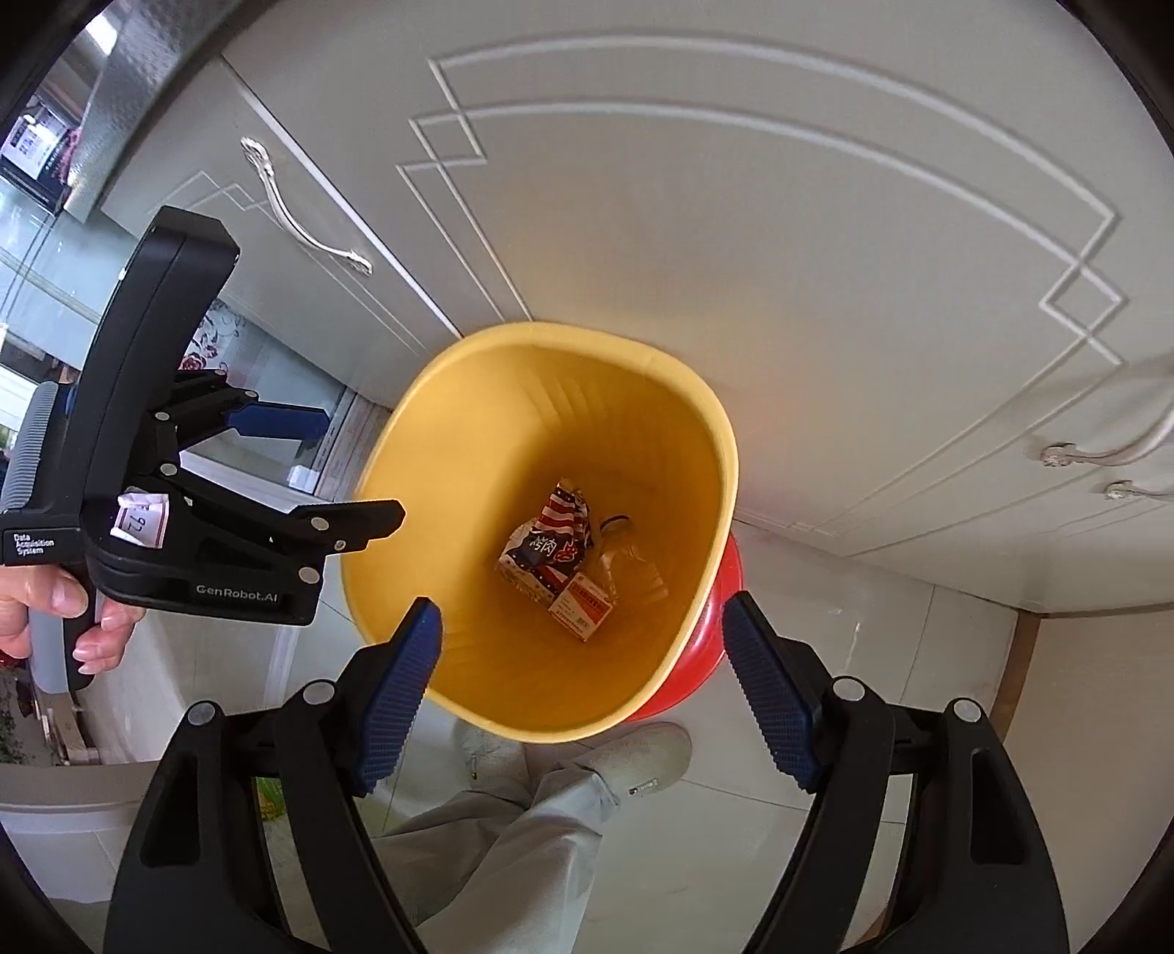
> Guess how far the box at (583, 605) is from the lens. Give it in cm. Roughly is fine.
The estimated depth of the box at (583, 605) from the camera is 41 cm.
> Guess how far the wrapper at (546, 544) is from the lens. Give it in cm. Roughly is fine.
The estimated depth of the wrapper at (546, 544) from the camera is 41 cm.
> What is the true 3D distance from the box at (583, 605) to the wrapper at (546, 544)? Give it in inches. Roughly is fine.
Measured point to point, the box at (583, 605) and the wrapper at (546, 544) are 3 in apart.
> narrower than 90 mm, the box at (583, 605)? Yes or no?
Yes.
